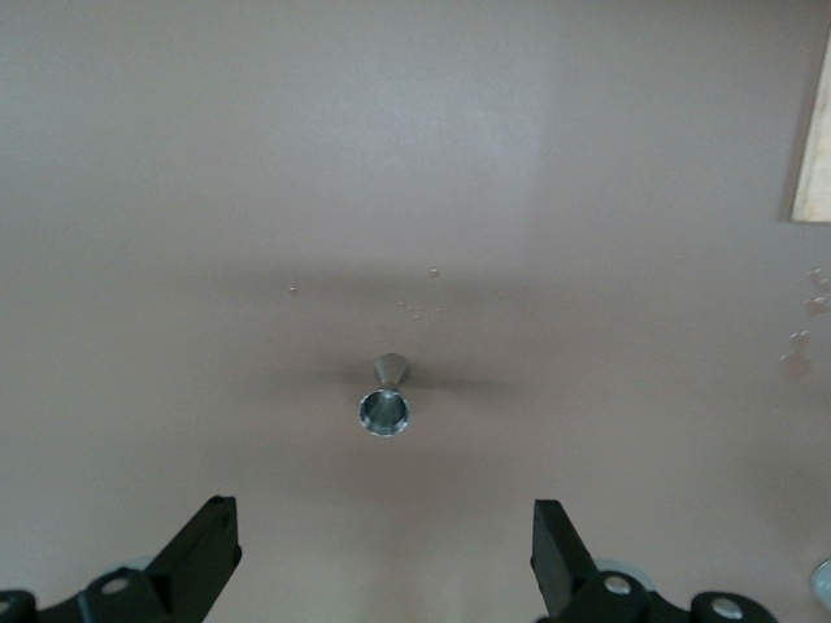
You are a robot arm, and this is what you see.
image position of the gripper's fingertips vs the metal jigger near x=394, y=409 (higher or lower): Lower.
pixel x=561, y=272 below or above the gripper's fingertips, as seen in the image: Above.
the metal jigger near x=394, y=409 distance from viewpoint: 505 millimeters.
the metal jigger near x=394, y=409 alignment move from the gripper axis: Left by 16 millimeters, then down by 60 millimeters.
